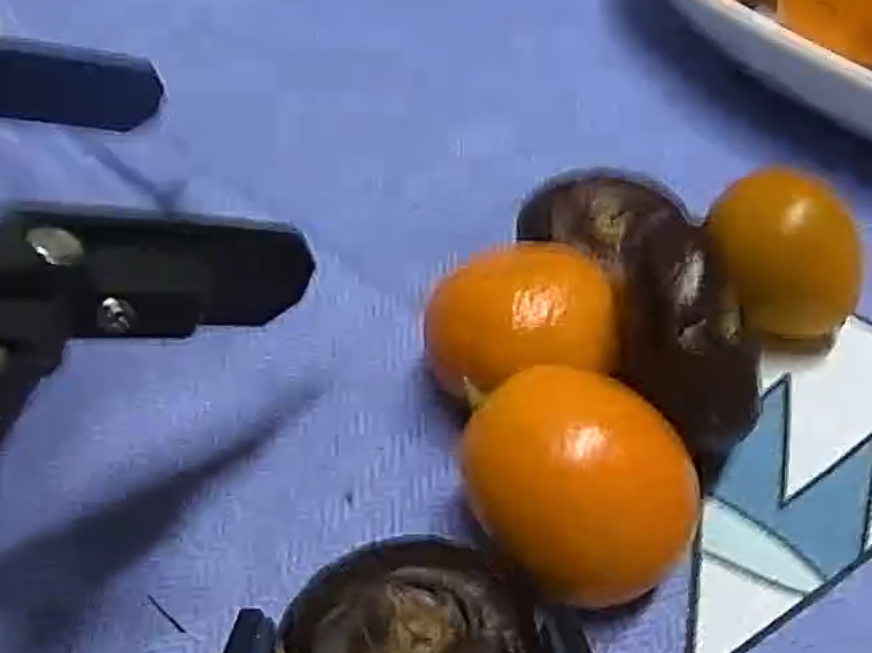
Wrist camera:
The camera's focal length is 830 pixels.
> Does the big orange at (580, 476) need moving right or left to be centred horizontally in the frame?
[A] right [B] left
B
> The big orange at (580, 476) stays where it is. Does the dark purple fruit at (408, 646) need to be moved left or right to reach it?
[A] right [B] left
A
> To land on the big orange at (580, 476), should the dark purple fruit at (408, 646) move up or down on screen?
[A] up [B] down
A
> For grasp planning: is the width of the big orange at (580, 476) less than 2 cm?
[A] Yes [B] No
B
